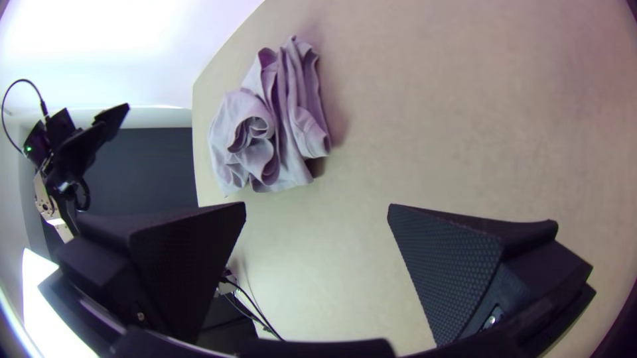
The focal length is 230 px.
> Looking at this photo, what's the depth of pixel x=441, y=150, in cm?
17.8 cm.
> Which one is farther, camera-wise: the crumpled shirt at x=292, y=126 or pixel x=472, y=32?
The crumpled shirt at x=292, y=126.
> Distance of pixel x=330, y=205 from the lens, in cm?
27.7 cm.
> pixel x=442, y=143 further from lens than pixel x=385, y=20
Nope.
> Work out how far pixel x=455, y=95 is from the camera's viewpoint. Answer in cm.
16.5 cm.
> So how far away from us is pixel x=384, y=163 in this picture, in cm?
22.1 cm.
